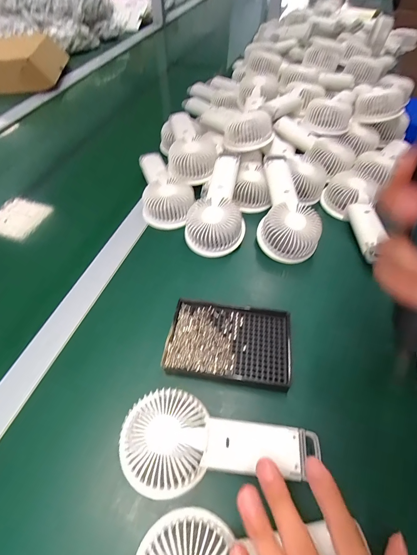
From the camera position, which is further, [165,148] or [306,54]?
[306,54]

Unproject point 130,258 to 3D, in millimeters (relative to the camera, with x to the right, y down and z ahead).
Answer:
(-140, -34, 513)

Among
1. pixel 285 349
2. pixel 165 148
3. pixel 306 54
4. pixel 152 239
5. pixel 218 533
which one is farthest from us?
pixel 306 54

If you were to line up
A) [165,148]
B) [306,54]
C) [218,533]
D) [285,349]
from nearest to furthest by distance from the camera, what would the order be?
[218,533] → [285,349] → [165,148] → [306,54]

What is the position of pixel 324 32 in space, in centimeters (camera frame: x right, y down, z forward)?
(34.2, -72.3, 84.3)

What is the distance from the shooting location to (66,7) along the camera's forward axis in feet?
2.80

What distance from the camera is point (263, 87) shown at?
0.59 metres

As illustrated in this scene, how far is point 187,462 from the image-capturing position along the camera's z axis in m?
0.24

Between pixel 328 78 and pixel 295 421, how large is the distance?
72.3 cm

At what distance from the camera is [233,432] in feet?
0.87

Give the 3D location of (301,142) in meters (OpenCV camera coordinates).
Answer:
(0.180, -0.259, 0.549)

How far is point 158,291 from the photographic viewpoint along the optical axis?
0.54 metres

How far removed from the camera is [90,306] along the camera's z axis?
527 mm

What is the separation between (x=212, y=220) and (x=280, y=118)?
0.973ft

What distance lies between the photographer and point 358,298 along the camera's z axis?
41.0cm

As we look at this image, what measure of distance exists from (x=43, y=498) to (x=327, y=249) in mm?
677

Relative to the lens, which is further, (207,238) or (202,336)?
(207,238)

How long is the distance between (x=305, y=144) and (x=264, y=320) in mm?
386

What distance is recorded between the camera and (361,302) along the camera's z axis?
1.327 feet

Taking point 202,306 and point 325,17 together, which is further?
point 325,17

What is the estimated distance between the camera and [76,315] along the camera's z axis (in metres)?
0.53

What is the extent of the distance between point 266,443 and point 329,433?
0.353 feet

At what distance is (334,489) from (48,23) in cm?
125.0
